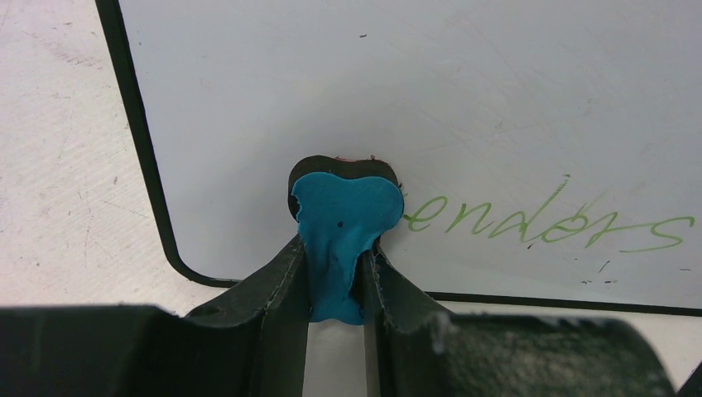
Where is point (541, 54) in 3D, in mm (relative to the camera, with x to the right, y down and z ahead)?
(60, -47, 111)

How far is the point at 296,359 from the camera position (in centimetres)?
10.4

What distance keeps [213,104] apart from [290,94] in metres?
0.026

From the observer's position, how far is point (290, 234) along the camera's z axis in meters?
0.154

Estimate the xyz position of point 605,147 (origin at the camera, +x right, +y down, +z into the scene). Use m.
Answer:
(0.096, -0.021, 0.132)

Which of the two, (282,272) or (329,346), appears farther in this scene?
(329,346)

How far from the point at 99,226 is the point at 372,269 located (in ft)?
0.507

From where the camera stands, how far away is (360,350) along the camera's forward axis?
17.3 cm

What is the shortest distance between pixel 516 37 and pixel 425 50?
28 mm

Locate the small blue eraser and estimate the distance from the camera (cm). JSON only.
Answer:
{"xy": [343, 227], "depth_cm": 12.1}

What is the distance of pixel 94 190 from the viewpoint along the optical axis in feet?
0.613

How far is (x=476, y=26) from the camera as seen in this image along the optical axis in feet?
0.347

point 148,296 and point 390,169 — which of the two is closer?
point 390,169

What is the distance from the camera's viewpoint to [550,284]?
0.583ft

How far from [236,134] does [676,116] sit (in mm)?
156

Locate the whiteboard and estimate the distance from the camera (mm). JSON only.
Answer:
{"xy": [414, 108], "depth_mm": 121}

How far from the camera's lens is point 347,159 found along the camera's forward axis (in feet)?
0.429

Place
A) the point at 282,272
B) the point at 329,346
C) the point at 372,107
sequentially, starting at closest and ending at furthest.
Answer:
the point at 282,272, the point at 372,107, the point at 329,346

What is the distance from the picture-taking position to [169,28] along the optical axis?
0.340 ft
